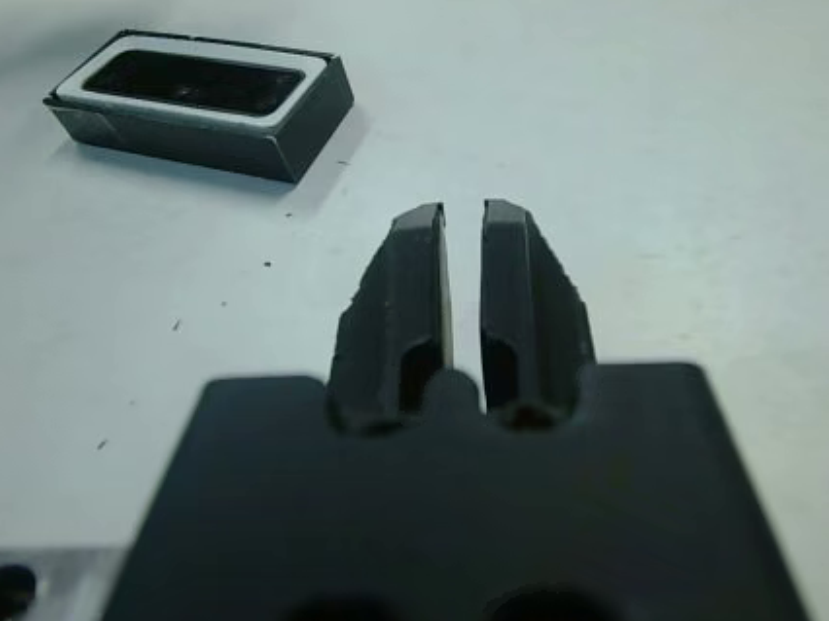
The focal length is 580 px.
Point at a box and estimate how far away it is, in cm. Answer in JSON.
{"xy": [199, 104], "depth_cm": 20.6}
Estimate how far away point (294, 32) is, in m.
0.274
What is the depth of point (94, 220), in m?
0.206
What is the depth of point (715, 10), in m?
0.246
